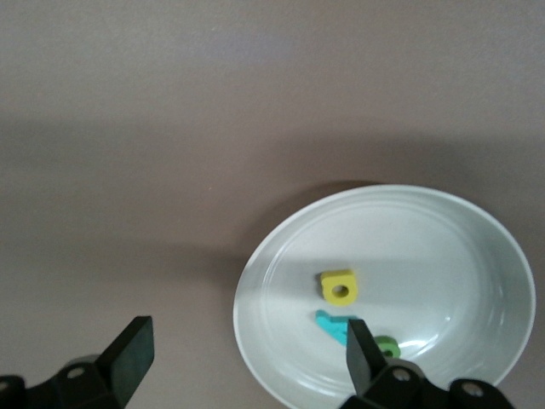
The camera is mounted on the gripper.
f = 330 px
Locate the beige plate with one point.

(x=443, y=256)

